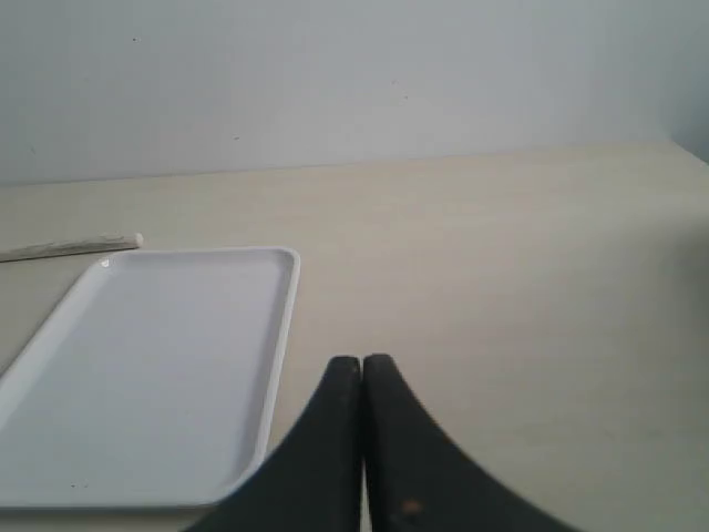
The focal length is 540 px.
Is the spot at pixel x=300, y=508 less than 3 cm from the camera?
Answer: No.
